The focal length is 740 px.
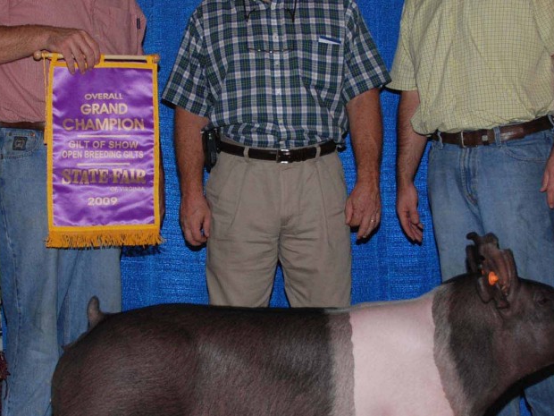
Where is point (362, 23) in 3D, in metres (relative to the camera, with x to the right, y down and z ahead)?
(0.44, -0.95, 3.82)

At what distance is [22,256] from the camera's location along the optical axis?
10.5ft

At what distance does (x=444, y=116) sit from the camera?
3439 millimetres

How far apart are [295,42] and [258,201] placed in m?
0.81

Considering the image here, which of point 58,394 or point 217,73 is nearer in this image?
point 58,394

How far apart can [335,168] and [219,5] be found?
1.01 meters

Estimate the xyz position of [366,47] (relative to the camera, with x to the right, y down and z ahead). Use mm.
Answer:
(457, -814, 3776)

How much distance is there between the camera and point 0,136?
322 cm

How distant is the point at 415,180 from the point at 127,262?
6.20 ft

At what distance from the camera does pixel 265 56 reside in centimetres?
366

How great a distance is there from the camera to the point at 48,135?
315 centimetres

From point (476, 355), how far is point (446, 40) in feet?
5.20

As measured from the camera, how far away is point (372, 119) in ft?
12.3

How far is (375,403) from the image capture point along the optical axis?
253cm

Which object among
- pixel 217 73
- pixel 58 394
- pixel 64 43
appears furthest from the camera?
pixel 217 73

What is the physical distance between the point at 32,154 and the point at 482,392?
2060 mm

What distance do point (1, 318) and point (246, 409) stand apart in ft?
8.93

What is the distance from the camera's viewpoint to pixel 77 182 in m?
3.18

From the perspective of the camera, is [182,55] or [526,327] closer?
[526,327]

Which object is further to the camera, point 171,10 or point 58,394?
point 171,10

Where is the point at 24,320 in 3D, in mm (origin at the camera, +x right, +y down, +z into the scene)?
(-1076, 480, 3207)

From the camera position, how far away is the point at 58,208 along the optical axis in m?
3.16

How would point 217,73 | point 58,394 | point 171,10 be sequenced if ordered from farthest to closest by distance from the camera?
point 171,10
point 217,73
point 58,394
